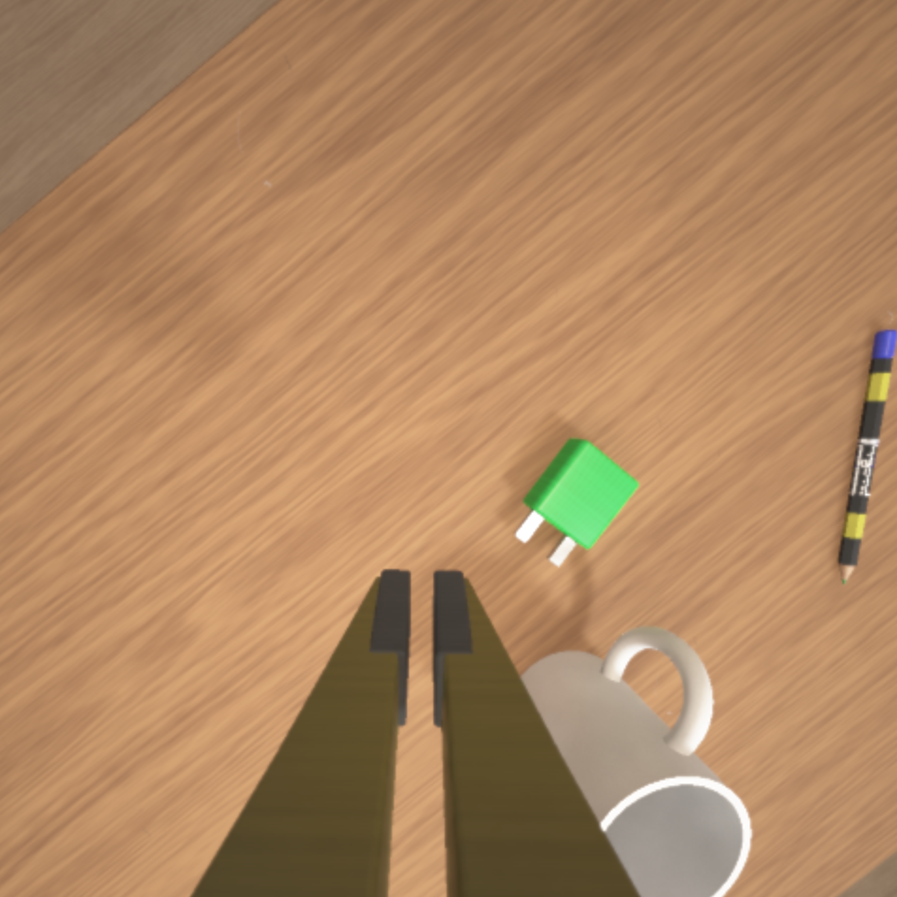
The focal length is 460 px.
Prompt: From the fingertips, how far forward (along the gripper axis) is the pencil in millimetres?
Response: 133 mm.

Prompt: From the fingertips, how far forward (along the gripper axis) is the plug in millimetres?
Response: 94 mm.

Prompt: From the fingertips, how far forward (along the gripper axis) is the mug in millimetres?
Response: 19 mm.

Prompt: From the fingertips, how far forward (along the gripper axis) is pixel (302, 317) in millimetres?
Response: 113 mm.

